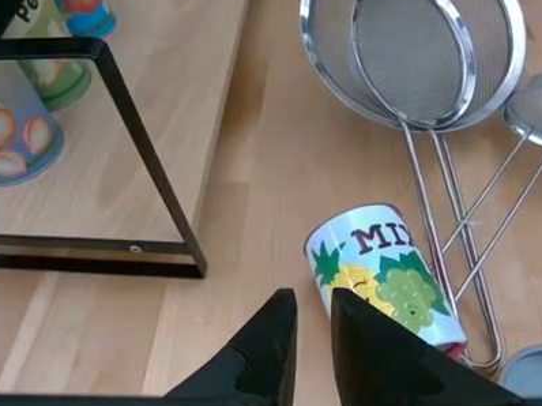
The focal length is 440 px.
Give me the side offset to the tipped fruit can near (391, 290), measured from the fingertips. Give it in centimetres.

5.0 centimetres right.

What advance is still needed to bring the fingertips level with the tipped fruit can near (391, 290)? Give it in centimetres.

About 10.0 centimetres.

